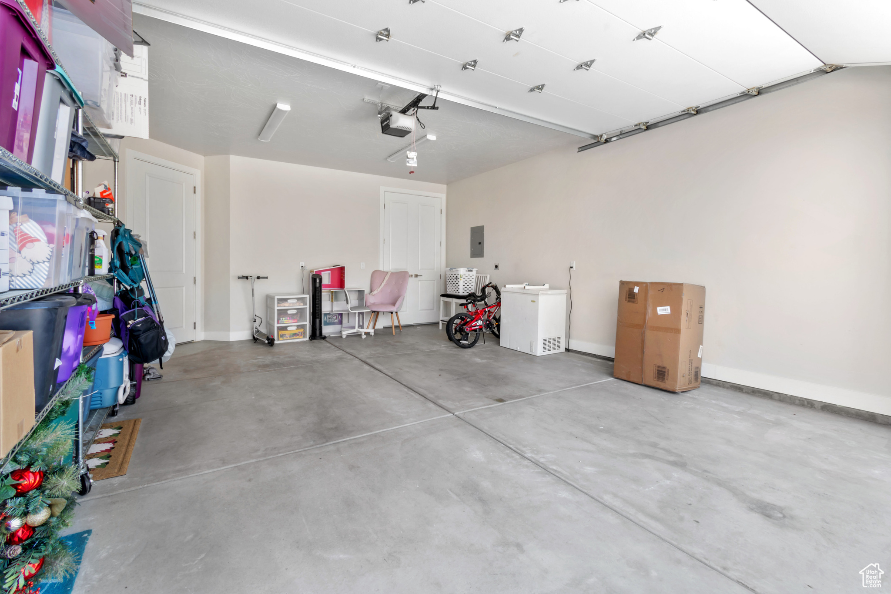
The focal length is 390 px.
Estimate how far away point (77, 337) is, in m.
1.51
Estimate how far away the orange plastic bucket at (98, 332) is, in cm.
210.2
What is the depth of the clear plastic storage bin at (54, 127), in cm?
121.2
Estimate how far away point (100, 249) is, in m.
2.06
